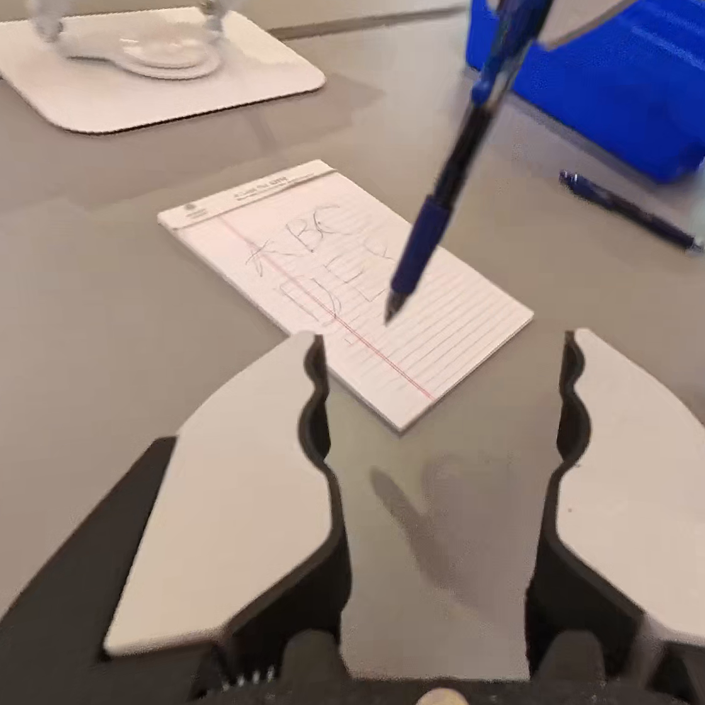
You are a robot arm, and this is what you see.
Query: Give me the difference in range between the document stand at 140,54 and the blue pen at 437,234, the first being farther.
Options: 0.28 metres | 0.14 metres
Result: 0.28 metres
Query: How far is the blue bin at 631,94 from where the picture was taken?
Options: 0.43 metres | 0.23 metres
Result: 0.43 metres
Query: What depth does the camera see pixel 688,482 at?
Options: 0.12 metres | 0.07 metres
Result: 0.07 metres
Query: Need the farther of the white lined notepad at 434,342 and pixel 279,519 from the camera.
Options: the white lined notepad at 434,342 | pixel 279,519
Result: the white lined notepad at 434,342
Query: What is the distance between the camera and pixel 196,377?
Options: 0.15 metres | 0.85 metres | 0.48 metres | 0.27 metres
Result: 0.27 metres
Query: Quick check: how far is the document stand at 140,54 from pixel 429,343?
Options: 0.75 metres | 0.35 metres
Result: 0.35 metres
